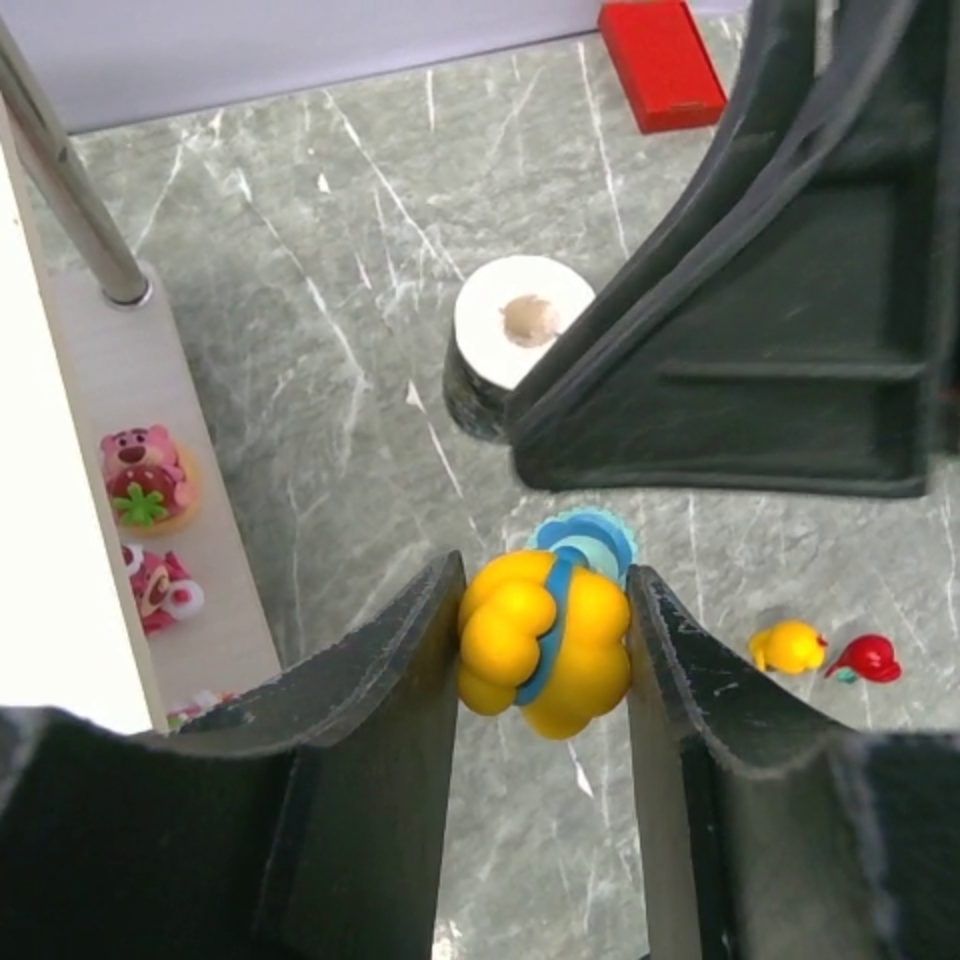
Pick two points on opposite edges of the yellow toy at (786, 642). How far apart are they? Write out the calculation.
Actual size ≈ 3.5 cm
Edge pixels: (781, 622), (795, 672)
Size in the image = √((795 − 781)² + (672 − 622)²) = 52 px
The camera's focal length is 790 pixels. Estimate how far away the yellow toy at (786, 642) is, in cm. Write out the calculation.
Distance = focal length × actual size / size in the image = 790 × 3.5 / 52 = 53.2 cm
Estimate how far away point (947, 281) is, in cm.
13.7
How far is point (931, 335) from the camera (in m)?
0.142
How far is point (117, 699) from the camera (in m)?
0.180
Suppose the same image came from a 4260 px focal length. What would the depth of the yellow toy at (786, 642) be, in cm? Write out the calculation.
Distance = focal length × actual size / size in the image = 4260 × 3.5 / 52 = 286.7 cm
